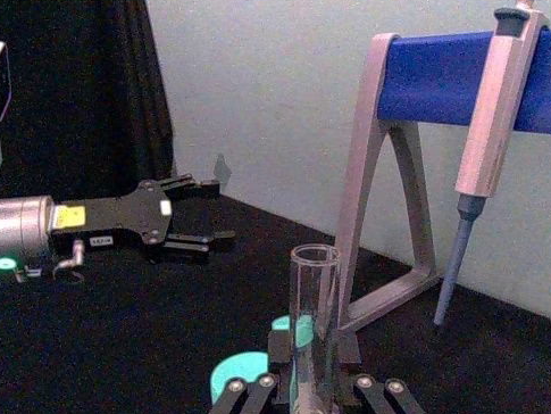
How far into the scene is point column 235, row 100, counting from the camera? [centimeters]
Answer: Approximately 78.3 cm.
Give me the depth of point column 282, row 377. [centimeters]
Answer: Approximately 14.1 cm.
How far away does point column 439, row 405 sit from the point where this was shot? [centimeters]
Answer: Approximately 33.7 cm.
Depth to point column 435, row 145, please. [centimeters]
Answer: Approximately 48.7 cm.
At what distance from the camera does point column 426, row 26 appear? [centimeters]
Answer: Approximately 46.1 cm.
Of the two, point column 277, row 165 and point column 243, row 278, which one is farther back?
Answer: Point column 277, row 165.
